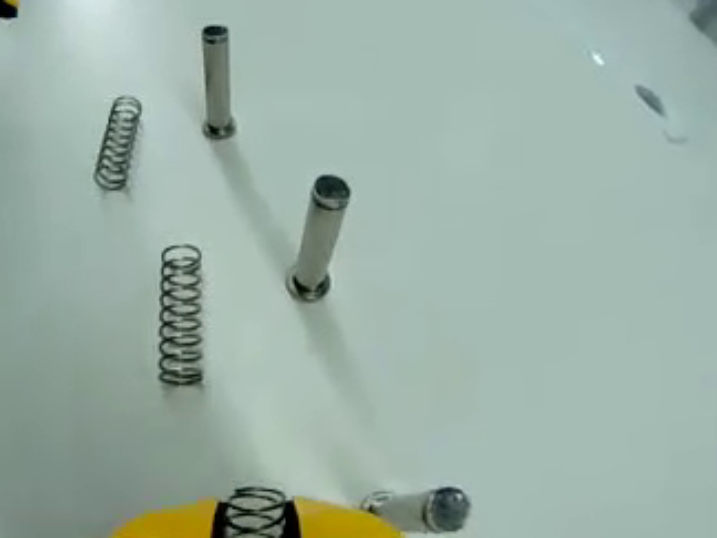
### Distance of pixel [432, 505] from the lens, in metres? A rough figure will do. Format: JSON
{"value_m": 0.10}

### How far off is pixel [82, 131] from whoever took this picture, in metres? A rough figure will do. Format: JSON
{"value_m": 0.20}

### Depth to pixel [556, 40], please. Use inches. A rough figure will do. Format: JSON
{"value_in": 14}

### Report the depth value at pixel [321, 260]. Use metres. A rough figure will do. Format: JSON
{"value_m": 0.16}

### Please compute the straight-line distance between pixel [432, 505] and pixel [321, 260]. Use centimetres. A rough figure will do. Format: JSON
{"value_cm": 9}

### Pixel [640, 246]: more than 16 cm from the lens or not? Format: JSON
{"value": true}

